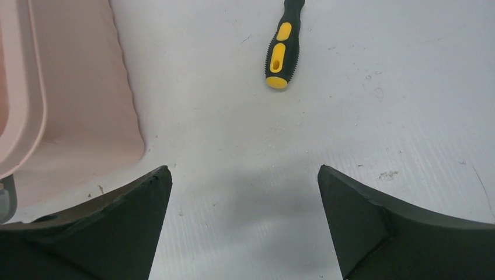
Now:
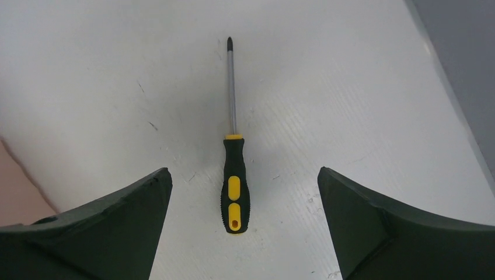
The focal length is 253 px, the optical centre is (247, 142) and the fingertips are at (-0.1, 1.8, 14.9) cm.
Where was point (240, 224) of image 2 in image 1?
[281, 66]
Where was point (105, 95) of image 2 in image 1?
out of view
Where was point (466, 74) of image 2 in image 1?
out of view
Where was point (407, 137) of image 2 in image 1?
out of view
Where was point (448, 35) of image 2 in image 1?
out of view
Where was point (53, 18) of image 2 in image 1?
out of view
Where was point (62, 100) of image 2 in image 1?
out of view
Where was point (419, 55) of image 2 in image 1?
out of view
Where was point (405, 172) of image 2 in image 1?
out of view
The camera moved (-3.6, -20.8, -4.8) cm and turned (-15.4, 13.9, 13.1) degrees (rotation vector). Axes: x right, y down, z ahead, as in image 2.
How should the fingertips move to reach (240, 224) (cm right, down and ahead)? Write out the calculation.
Match in image 1: (281, 66)
Lens distortion: small
With the camera's turn undone = (281, 66) rotated by (15.4, -13.9, -13.1) degrees = (191, -17)
Disparity in y = -17 - 224 = -241 px
Pixels from centre = -17 - 142 = -159 px
Depth = (focal length * move down - pixels from centre * move ahead) / disparity = (253 * (-20.8) - (-159) * (-4.8)) / (-241) = (-5262.4 - 763.2) / (-241) = -6025.6 / (-241) = 25.0 cm
Right of the camera = (x - centre x) * depth / focal length = (240 - 247) * 25.0 / 253 = -0.7 cm
Down from the camera = (y - centre y) * depth / focal length = (224 - 142) * 25.0 / 253 = 8.1 cm
Offset = (right, down, depth) - fingertips = (-0.7, 8.1, 25.0) - (-0.1, 1.8, 14.9) = (-0.6, 6.3, 10.1) cm
Would closing now pinch that exact spot? no
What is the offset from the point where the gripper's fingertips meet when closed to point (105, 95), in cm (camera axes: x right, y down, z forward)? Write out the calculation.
Match in image 1: out of view, so can't triangulate
Depth ≈ 26.2 cm
Right of the camera ≈ -14.9 cm
Down from the camera ≈ -4.9 cm
Offset = (right, down, depth) - fingertips = (-14.9, -4.9, 26.2) - (-0.1, 1.8, 14.9) = (-14.8, -6.7, 11.3) cm
Would closing now pinch that exact spot? no
